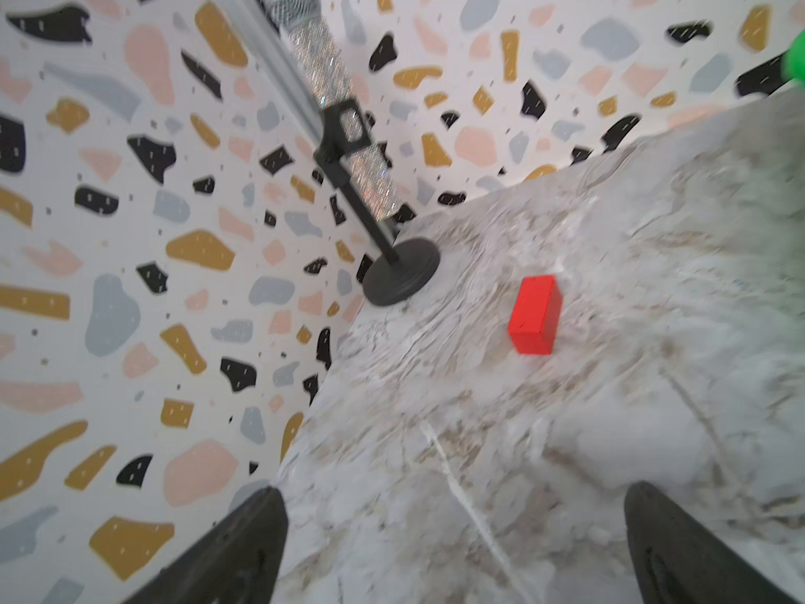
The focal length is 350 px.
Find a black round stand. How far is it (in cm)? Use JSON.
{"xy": [392, 283], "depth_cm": 42.1}
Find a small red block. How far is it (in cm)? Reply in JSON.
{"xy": [538, 302], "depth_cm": 27.2}
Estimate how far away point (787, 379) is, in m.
0.189
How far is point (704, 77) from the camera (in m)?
0.385
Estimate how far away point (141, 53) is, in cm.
34.3
